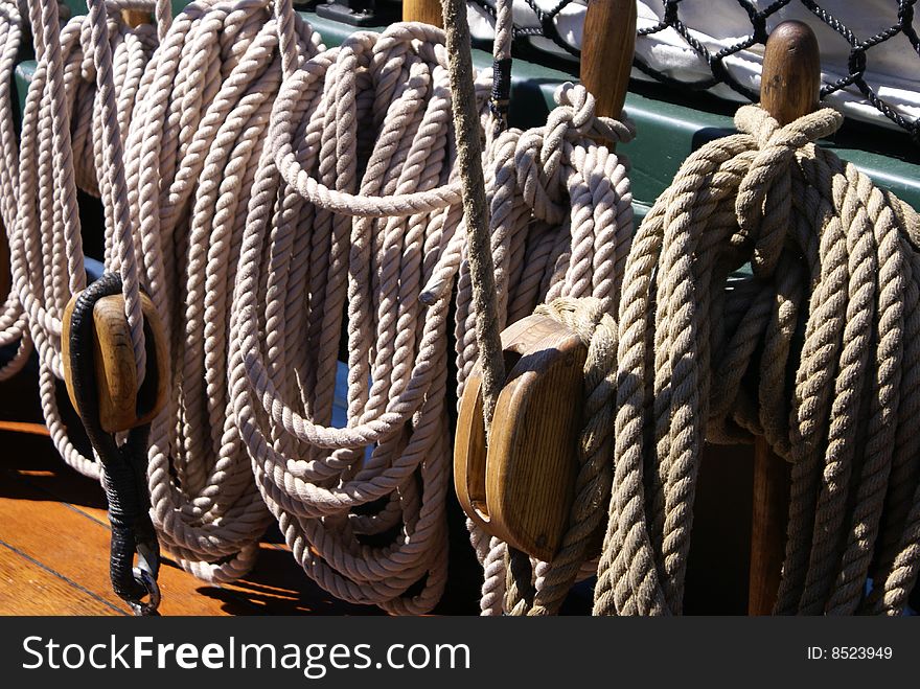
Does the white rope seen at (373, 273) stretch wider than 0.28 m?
no
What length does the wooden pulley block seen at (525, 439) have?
0.17 m
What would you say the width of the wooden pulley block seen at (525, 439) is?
0.09 m
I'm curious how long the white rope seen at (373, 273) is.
0.55 m
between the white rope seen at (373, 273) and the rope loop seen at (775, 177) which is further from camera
the white rope
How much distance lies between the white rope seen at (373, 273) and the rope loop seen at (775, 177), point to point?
0.51 m
